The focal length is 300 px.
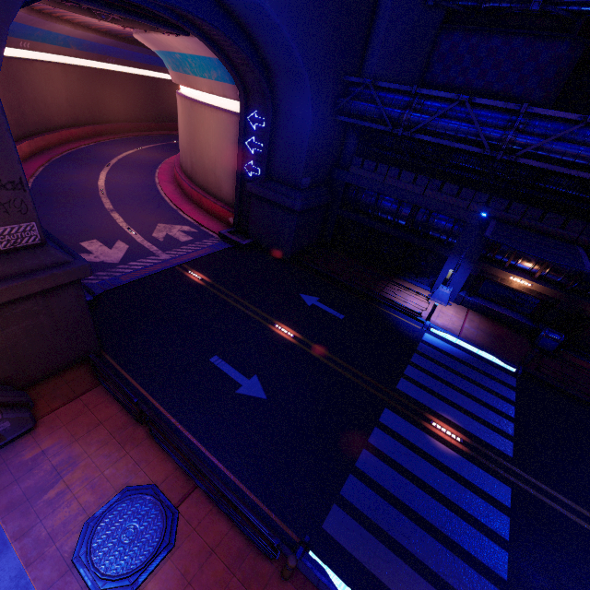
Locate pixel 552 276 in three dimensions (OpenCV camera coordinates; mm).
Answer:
(13989, -1026, 16016)

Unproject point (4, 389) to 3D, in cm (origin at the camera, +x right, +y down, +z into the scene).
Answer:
(-839, 273, 851)

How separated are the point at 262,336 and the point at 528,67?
65.1 feet

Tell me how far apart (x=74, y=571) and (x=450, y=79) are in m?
26.2

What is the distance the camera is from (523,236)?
1383 centimetres

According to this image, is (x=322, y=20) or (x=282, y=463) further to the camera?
(x=322, y=20)

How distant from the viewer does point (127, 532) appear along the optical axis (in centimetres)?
706

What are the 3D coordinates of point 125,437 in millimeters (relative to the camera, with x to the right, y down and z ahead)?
(-5116, 4308, 8922)

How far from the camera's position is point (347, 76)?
54.3 ft

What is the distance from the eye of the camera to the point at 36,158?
28.6 metres

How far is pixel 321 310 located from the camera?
643 inches

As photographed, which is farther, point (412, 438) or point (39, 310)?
point (412, 438)

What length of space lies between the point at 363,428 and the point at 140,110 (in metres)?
57.1

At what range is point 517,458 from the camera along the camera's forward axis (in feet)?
35.6

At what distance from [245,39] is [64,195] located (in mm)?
18624

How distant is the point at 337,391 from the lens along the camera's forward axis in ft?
39.2

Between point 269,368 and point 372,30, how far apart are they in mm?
19491

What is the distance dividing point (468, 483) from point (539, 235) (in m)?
12.1

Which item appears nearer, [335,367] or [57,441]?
[57,441]

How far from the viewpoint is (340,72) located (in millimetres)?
16344

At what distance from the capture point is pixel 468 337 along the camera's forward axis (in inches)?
640

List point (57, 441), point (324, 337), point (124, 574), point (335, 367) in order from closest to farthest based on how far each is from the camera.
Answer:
point (124, 574) < point (57, 441) < point (335, 367) < point (324, 337)

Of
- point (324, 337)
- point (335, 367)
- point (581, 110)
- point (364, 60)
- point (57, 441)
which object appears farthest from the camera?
point (581, 110)
